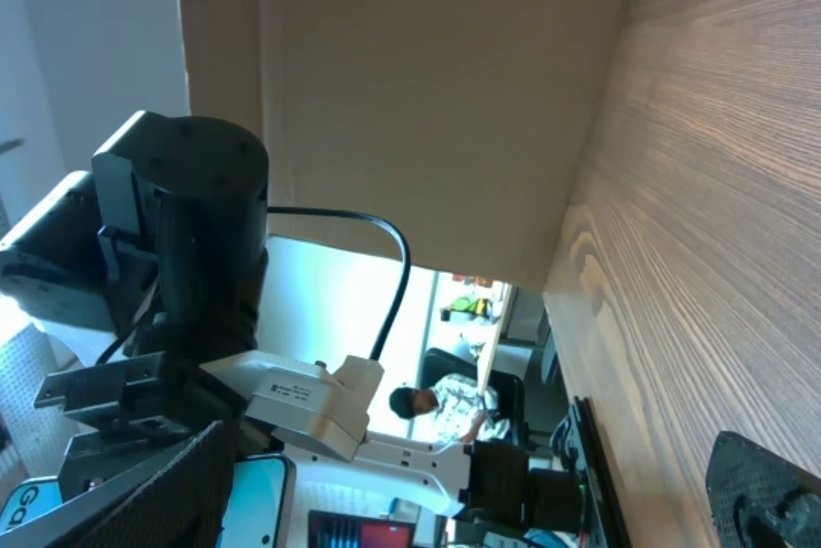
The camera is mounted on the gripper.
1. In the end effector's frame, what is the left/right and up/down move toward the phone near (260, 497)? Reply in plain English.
Needs 9.4 cm to the left and 11.0 cm down to point at the phone near (260, 497).
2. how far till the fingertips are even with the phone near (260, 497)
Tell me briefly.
I'd say 8.4 cm.
